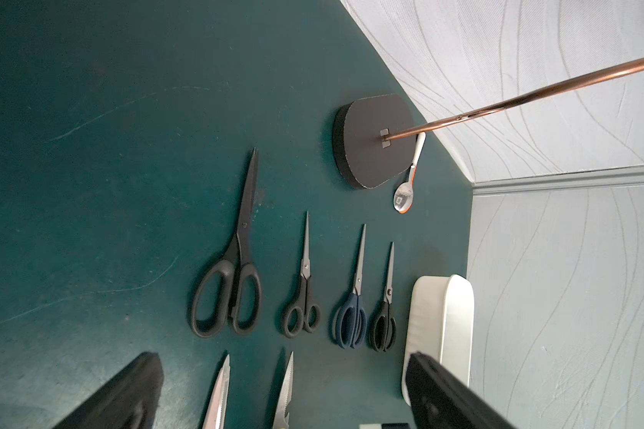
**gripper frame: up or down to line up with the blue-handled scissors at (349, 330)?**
down

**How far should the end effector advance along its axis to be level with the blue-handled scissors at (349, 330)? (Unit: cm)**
19.4 cm

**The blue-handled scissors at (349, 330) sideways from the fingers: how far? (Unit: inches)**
right by 3.5 in

